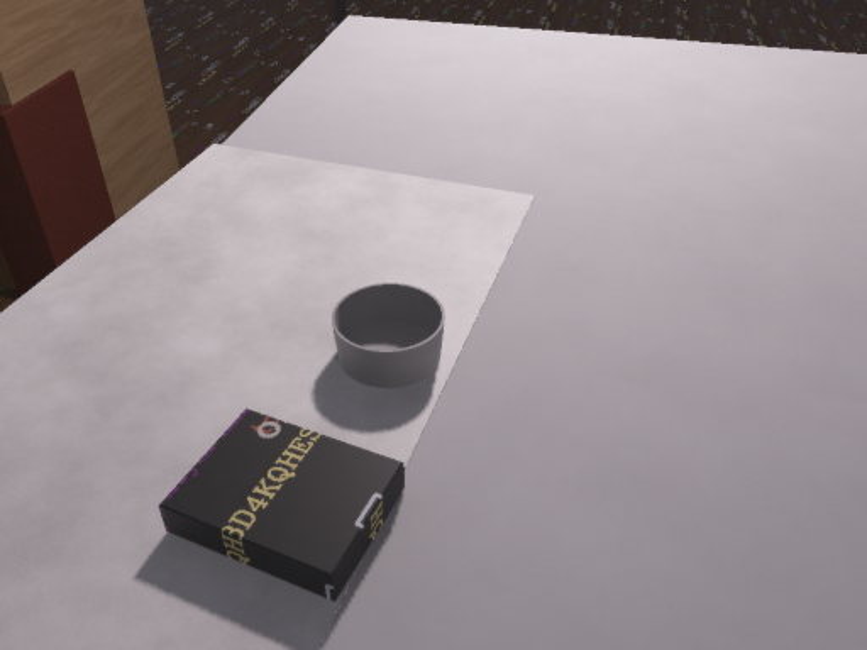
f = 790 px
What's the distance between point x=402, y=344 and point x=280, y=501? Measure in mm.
141 mm.

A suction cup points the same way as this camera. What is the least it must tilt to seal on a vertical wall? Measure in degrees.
38 deg.

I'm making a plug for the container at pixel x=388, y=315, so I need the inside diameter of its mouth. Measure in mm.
61 mm.

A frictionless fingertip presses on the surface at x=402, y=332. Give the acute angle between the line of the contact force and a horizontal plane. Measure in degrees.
90 deg.

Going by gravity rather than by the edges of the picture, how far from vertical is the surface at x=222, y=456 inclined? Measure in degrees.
90 deg.

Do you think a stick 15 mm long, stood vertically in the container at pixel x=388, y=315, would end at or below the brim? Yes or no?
Yes.

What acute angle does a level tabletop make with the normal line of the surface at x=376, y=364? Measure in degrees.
4 deg.

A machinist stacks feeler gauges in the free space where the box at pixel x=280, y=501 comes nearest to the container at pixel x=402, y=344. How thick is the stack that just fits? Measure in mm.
57 mm.

